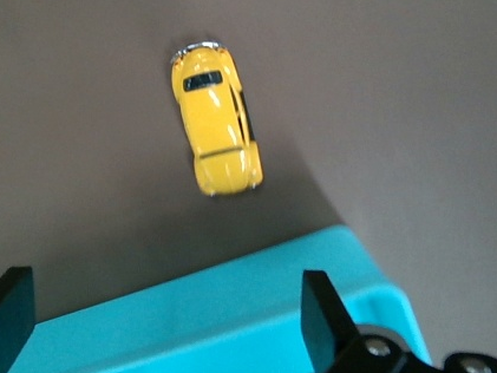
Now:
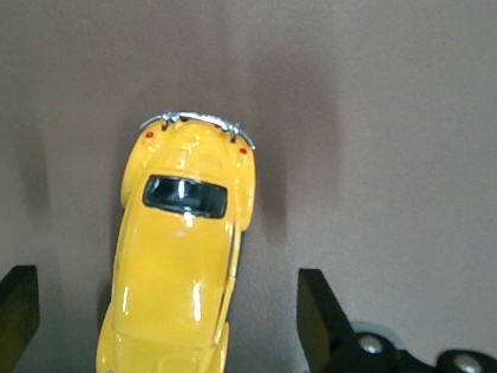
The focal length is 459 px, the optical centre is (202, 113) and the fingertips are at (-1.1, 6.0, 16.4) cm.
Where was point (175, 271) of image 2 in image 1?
[214, 119]
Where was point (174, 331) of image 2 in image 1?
[223, 146]
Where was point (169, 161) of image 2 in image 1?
[190, 69]
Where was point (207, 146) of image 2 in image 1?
[205, 57]
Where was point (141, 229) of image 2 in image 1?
[188, 106]
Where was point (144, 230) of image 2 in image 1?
[190, 106]
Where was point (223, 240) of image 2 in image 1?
[228, 97]
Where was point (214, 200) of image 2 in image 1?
[215, 80]
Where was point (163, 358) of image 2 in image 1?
[226, 161]
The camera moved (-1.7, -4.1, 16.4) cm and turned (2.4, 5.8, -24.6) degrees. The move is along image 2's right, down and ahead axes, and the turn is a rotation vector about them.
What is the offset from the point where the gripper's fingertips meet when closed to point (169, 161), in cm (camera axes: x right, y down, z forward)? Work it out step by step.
In image 1: (190, 69)
Lens distortion: small
Corrected for the turn = (190, 69) rotated by (-2.4, -5.8, 24.6) degrees = (160, 77)
Parallax in y = 77 - 161 = -84 px
Pixels from centre = 77 - 113 = -36 px
Depth = (focal length · move down - pixels from centre · move ahead) / parallax = (459 · (-4.1) - (-36) · 16.4) / (-84) = (-1881.9 - (-590.4)) / (-84) = -1291.5 / (-84) = 15.4 cm
Right of the camera = (x - centre x) · depth / focal length = (169 - 202) · 15.4 / 459 = -1.1 cm
Down from the camera = (y - centre y) · depth / focal length = (161 - 113) · 15.4 / 459 = 1.6 cm
From the fingertips = (right, down, depth) - fingertips = (-1.1, 1.6, 15.4) - (-1.1, 6.0, 16.4) = (0.0, -4.4, -1.0) cm
Would closing now pinch that exact spot? no
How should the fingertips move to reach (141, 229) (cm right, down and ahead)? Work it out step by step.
In image 1: (188, 106)
Lens distortion: small
Corrected for the turn = (188, 106) rotated by (-2.4, -5.8, 24.6) degrees = (143, 110)
Parallax in y = 110 - 229 = -119 px
Pixels from centre = 110 - 113 = -3 px
Depth = (focal length · move down - pixels from centre · move ahead) / parallax = (459 · (-4.1) - (-3) · 16.4) / (-119) = (-1881.9 - (-49.2)) / (-119) = -1832.7 / (-119) = 15.4 cm
Right of the camera = (x - centre x) · depth / focal length = (141 - 202) · 15.4 / 459 = -2.0 cm
Down from the camera = (y - centre y) · depth / focal length = (229 - 113) · 15.4 / 459 = 3.9 cm
From the fingertips = (right, down, depth) - fingertips = (-2.0, 3.9, 15.4) - (-1.1, 6.0, 16.4) = (-0.9, -2.1, -1.0) cm
Would closing now pinch that exact spot? no
